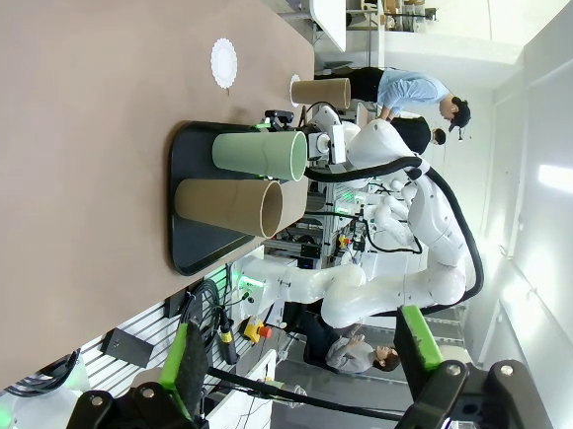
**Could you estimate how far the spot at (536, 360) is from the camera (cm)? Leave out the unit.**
269.6

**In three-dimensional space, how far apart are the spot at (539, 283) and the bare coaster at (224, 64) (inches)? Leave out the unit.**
147.2

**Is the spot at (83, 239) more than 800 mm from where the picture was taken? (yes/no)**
No.

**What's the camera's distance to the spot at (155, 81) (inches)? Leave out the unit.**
18.5

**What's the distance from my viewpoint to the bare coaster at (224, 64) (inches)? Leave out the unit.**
25.0

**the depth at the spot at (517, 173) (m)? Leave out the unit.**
3.766

